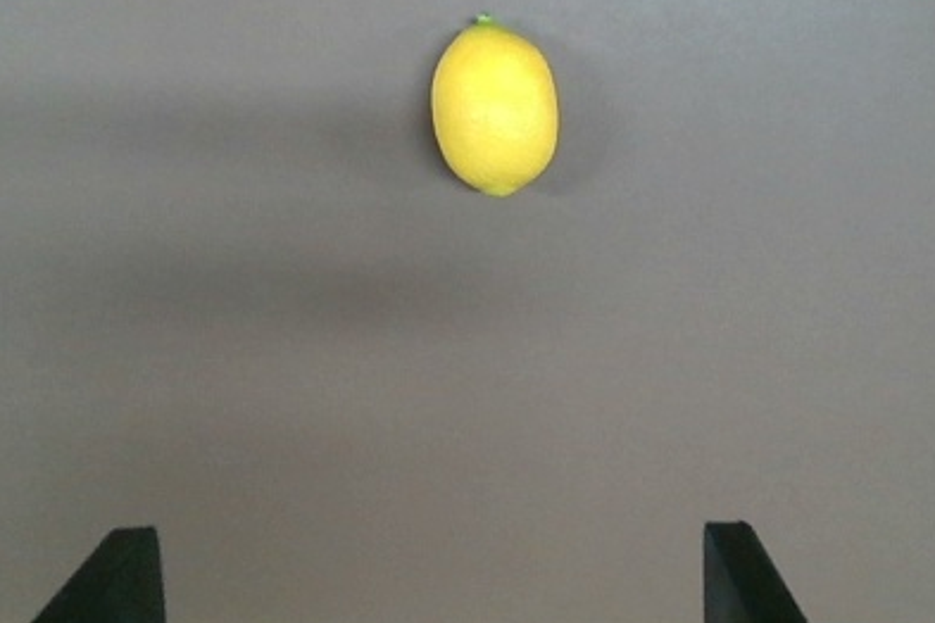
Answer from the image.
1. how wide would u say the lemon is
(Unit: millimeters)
76 mm
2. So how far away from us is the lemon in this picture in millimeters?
454 mm
